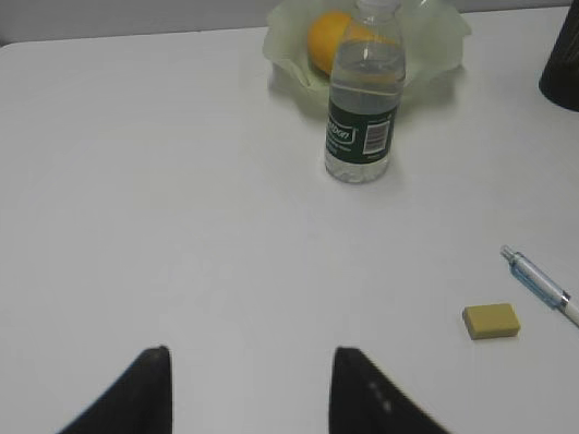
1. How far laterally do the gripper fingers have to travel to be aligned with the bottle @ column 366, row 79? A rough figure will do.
0.09 m to the right
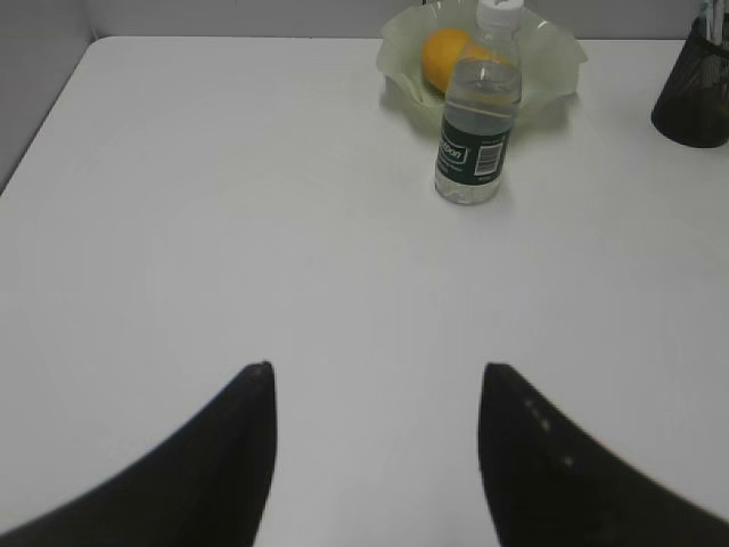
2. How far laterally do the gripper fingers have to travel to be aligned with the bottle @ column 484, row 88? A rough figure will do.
0.08 m to the right
